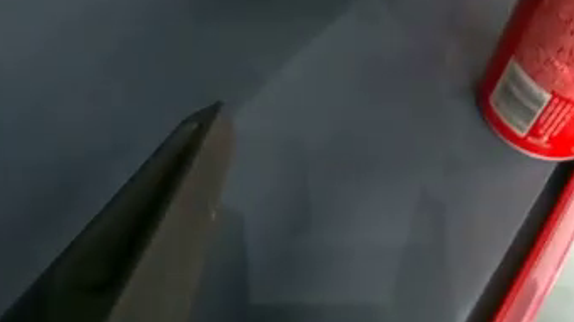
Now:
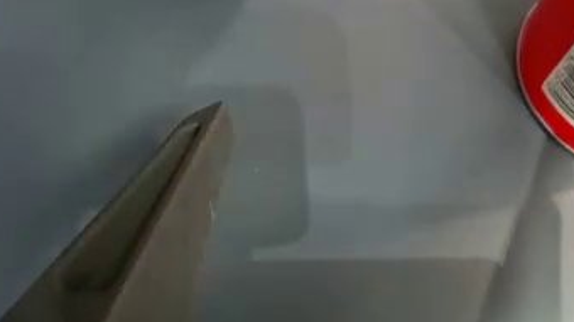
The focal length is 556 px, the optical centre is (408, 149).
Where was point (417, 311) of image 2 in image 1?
[402, 207]
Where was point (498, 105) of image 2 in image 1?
[464, 108]
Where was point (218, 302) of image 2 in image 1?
[288, 186]
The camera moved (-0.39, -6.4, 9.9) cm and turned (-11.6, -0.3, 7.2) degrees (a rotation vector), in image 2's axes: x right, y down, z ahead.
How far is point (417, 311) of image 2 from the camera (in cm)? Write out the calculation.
In image 1: (402, 207)
Lens distortion: small
With the camera's turn undone = (402, 207) rotated by (11.6, 0.3, -7.2) degrees = (405, 94)
Parallax in y = 94 - 311 = -217 px
Pixels from centre = 94 - 149 = -55 px
Depth = (focal length × move down - pixels from centre × move ahead) / parallax = (556 × (-6.4) - (-55) × 9.9) / (-217) = (-3558.4 - (-544.5)) / (-217) = -3013.9 / (-217) = 13.9 cm
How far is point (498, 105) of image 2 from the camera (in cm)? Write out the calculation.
In image 1: (464, 108)
Lens distortion: small
With the camera's turn undone = (464, 108) rotated by (11.6, 0.3, -7.2) degrees = (456, -16)
Parallax in y = -16 - 105 = -121 px
Pixels from centre = -16 - 149 = -165 px
Depth = (focal length × move down - pixels from centre × move ahead) / parallax = (556 × (-6.4) - (-165) × 9.9) / (-121) = (-3558.4 - (-1633.5)) / (-121) = -1924.9 / (-121) = 15.9 cm
